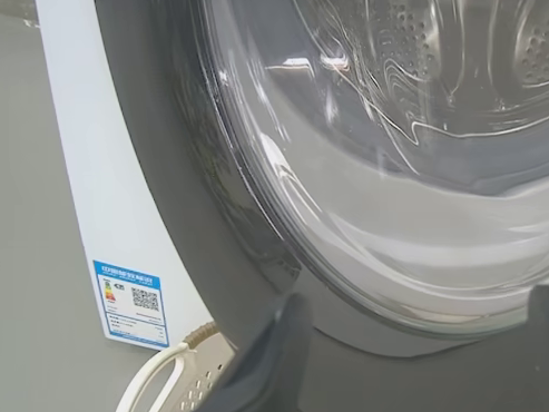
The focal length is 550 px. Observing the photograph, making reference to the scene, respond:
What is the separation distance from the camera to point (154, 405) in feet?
1.56

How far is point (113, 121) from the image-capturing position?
47.9 centimetres

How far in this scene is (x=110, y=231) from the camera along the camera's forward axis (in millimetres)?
552

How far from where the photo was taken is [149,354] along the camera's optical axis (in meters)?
0.65

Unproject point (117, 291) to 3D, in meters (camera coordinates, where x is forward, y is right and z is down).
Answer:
(0.596, -0.146, 0.084)

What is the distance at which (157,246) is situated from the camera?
0.54 m

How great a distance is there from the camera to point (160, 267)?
21.94 inches

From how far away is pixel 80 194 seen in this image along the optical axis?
0.54m

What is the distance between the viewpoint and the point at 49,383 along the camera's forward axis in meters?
0.62

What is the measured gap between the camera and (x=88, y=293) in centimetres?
71.7
